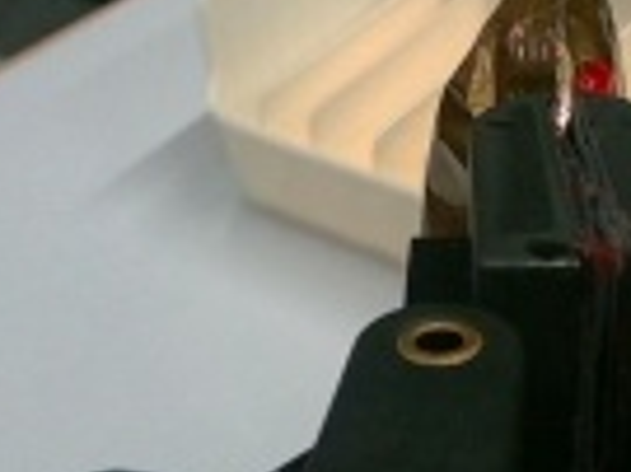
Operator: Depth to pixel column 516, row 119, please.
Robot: In camera coordinates, pixel column 516, row 119 has a depth of 10.3 cm.
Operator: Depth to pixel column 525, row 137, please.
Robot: In camera coordinates, pixel column 525, row 137 has a depth of 9.8 cm.
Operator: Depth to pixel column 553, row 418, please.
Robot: In camera coordinates, pixel column 553, row 418 has a depth of 8.2 cm.
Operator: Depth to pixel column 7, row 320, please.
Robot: In camera coordinates, pixel column 7, row 320 has a depth of 40.8 cm.
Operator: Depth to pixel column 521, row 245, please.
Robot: In camera coordinates, pixel column 521, row 245 has a depth of 8.1 cm.
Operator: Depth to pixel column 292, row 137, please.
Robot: In camera coordinates, pixel column 292, row 137 has a depth of 39.2 cm.
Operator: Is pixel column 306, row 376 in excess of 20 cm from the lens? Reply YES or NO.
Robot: YES
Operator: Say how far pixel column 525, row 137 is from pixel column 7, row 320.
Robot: The straight-line distance between pixel column 525, row 137 and pixel column 7, row 320 is 34.0 cm.
